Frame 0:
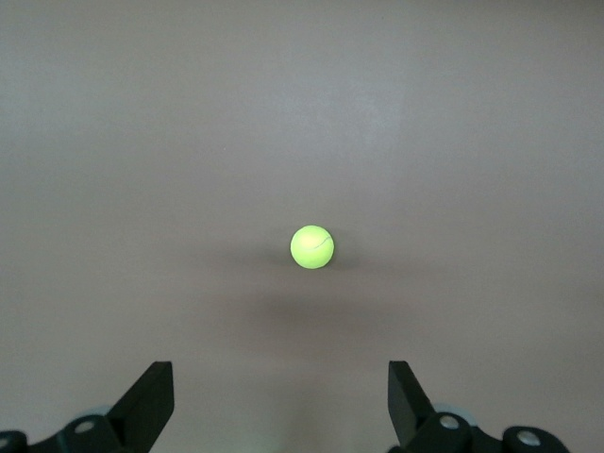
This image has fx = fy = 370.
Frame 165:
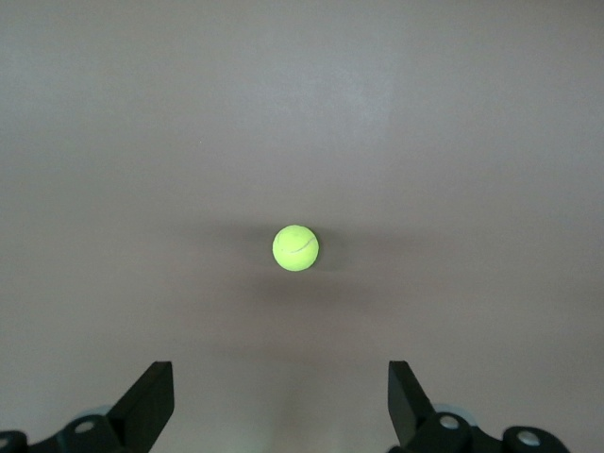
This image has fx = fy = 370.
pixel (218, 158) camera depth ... 21.0 inches
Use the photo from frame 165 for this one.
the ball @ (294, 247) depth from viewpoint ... 19.6 inches
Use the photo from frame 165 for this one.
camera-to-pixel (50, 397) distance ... 25.5 inches
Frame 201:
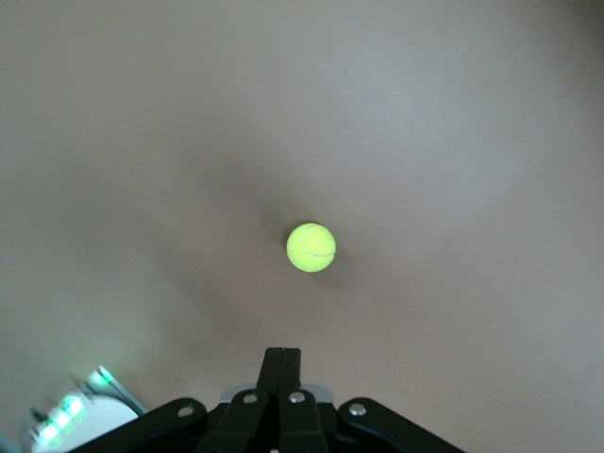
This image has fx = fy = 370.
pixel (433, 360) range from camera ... 22.0 inches
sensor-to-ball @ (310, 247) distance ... 19.3 inches
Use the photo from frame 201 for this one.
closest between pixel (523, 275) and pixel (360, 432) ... pixel (360, 432)
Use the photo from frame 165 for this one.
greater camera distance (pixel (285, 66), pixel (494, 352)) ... pixel (494, 352)
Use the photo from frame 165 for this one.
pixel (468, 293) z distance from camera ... 22.0 inches
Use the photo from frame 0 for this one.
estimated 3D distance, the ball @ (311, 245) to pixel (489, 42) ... 15.1 inches
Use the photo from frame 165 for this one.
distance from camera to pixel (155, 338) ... 23.9 inches
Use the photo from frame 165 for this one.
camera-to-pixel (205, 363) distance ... 24.1 inches
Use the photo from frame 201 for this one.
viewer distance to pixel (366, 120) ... 18.9 inches
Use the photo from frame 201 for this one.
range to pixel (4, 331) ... 23.8 inches
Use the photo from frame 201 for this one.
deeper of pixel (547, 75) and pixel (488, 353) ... pixel (488, 353)
